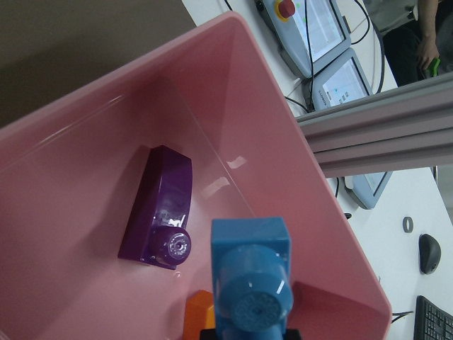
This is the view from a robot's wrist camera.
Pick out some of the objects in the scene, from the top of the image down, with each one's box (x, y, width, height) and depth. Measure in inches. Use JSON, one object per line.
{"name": "pink plastic bin", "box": [0, 13, 391, 327], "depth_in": 9.6}
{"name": "purple plastic block", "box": [118, 146, 75, 123], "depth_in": 9.2}
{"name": "gray ring", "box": [403, 216, 10, 17], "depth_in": 34.6}
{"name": "black computer mouse", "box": [419, 234, 22, 40], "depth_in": 35.0}
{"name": "orange plastic block", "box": [183, 290, 32, 50], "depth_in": 10.7}
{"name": "black keyboard", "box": [414, 295, 39, 45], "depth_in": 33.8}

